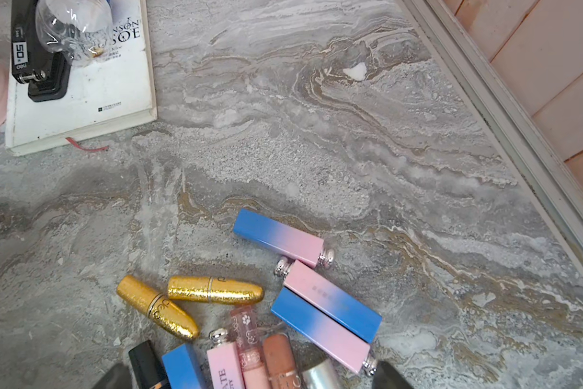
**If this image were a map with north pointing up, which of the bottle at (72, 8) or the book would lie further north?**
the bottle

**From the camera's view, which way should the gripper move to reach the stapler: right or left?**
left

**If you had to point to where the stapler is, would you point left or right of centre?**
left

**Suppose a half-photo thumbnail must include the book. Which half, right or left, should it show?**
left

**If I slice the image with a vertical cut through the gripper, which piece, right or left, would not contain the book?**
right

